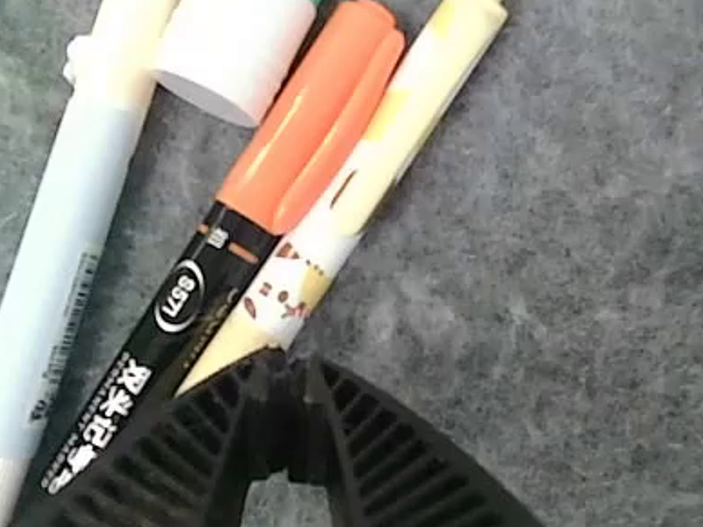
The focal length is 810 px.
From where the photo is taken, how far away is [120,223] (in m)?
0.14

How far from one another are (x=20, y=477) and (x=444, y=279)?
7.3cm

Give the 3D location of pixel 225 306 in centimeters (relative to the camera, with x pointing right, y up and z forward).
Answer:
(-2.0, -0.7, 12.9)

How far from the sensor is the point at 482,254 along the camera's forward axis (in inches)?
5.39

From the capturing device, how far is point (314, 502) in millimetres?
134

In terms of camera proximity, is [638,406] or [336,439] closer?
[336,439]

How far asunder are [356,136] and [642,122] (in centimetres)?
5.0

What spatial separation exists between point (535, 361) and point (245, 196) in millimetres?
55

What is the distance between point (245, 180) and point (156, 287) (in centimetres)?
2.5

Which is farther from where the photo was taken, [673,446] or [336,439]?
[673,446]

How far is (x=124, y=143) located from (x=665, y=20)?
0.09 m

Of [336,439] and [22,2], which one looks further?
[22,2]

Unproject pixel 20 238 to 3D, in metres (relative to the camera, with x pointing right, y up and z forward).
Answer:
(-0.055, 0.004, 0.136)

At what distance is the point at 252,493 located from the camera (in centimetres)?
13.4

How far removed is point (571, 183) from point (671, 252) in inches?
0.79

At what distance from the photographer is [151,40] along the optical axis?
0.13 meters

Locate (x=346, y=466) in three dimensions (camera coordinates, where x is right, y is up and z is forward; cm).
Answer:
(-0.1, -2.5, 9.9)

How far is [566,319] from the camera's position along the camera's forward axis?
0.446ft

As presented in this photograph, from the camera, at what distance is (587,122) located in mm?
139

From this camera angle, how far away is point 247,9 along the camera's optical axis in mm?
124

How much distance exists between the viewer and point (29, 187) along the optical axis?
13.7 cm
